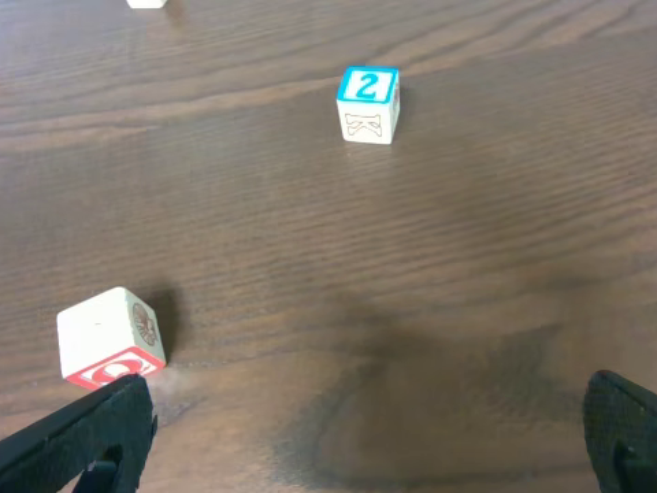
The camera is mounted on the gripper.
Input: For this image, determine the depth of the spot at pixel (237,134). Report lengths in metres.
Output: Approximately 0.279 metres
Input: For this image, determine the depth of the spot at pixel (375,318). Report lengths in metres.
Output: Approximately 0.202 metres
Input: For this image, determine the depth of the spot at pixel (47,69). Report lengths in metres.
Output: Approximately 0.351 metres
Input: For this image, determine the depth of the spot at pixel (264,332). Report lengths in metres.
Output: Approximately 0.208 metres
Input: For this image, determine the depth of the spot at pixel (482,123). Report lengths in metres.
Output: Approximately 0.251 metres
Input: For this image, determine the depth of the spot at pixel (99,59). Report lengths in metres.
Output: Approximately 0.347 metres
